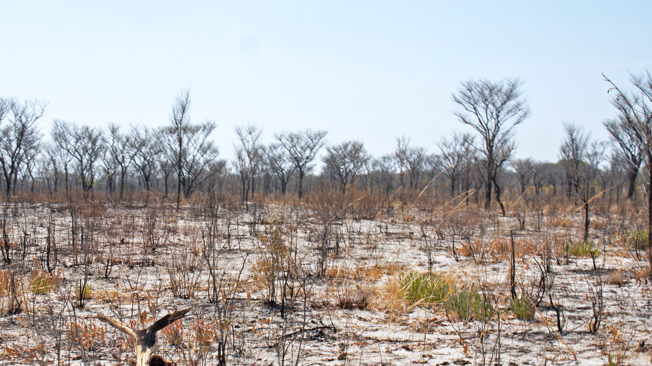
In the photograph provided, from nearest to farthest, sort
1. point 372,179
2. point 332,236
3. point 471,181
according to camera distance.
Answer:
point 332,236 < point 471,181 < point 372,179

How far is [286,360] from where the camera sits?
3.70 m

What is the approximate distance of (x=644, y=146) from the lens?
1.64 meters

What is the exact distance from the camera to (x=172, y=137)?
131ft

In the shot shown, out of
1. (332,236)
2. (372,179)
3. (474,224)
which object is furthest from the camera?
(372,179)

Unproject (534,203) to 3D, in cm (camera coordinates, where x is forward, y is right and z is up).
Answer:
(2477, 965, -103)

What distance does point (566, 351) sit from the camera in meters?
4.12

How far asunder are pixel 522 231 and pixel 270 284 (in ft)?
36.6

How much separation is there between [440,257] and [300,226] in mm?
4424

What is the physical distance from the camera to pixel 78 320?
4.51m

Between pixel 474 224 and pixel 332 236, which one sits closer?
pixel 332 236

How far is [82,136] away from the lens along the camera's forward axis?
44616 millimetres

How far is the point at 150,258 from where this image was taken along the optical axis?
843 cm

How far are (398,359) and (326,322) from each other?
1.26 meters

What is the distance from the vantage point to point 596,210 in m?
21.8

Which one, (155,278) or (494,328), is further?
(155,278)

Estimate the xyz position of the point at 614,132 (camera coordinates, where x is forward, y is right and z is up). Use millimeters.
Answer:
(17612, 9261, 1601)

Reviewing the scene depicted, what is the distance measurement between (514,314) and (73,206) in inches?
239

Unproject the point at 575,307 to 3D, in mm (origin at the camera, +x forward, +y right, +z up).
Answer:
(5735, 2675, -1371)

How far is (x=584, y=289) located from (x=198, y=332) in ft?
17.4

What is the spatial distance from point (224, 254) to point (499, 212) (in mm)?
16289

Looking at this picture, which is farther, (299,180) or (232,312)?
(299,180)

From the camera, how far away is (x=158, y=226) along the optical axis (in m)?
11.8
